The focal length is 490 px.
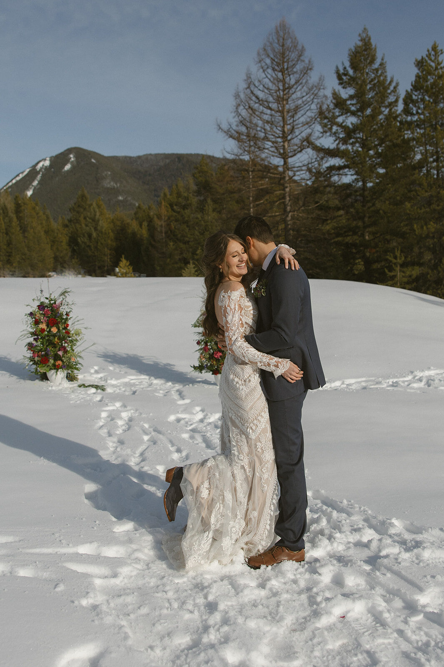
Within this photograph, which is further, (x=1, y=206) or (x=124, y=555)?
(x=1, y=206)

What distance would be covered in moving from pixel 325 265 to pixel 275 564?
73.6 feet

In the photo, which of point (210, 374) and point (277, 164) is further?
point (277, 164)

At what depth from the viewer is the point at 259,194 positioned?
72.5 feet

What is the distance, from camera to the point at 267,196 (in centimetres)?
2080

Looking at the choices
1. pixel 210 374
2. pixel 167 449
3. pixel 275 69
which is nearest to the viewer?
pixel 167 449

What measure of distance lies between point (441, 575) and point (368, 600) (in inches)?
16.4

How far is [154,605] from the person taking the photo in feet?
6.63

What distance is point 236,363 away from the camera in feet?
8.46

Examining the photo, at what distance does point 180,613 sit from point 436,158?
84.7ft

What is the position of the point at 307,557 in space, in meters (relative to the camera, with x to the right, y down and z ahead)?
(0.44, 1.15, 2.53)

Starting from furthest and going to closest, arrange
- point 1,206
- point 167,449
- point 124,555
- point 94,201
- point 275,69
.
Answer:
point 94,201
point 1,206
point 275,69
point 167,449
point 124,555

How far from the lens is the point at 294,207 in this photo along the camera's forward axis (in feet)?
71.1

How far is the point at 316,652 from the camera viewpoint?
5.85ft

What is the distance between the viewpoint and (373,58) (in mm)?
23688

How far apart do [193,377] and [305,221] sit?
50.0 ft

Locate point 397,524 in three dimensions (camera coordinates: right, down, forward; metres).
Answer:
(0.98, 1.07, 2.75)

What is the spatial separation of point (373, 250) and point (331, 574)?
2313 cm

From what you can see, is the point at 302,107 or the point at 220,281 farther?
the point at 302,107

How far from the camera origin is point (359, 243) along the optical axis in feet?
77.7

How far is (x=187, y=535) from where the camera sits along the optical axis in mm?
2418

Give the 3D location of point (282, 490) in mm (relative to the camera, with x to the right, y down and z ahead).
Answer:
(316, 820, 2559)

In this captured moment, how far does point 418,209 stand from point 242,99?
898 cm
